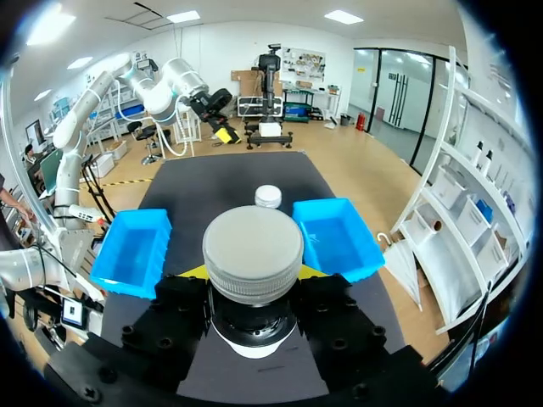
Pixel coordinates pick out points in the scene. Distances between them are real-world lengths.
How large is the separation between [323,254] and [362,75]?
200.04 inches

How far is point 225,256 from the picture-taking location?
0.066 metres

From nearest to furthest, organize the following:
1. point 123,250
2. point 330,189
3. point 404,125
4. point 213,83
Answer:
point 123,250, point 330,189, point 404,125, point 213,83

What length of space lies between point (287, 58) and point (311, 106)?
1.366m

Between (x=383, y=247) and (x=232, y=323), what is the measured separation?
65.61 inches

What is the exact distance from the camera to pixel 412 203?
1.087 meters

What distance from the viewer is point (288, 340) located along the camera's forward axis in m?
0.258

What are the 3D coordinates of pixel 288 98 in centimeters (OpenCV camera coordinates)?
(65.3, -238.0, 377.6)

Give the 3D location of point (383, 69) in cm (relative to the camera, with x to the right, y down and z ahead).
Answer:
(282.9, -299.8, 261.7)

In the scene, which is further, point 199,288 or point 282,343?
point 282,343

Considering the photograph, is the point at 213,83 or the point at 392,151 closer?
the point at 392,151

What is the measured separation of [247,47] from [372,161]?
3.537 metres

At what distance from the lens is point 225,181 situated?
0.642 m

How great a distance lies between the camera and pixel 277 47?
1824mm

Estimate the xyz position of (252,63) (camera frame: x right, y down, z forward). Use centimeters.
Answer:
(-20.7, -309.8, 324.5)

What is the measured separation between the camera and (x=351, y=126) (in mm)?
3899

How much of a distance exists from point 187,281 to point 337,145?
10.701 feet

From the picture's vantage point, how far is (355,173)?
2.195 meters

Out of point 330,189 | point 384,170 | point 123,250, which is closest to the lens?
point 123,250

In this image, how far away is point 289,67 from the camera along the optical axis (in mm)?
3460

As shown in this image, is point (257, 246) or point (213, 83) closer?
point (257, 246)

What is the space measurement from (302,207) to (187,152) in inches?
98.86

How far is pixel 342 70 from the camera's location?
11.643ft
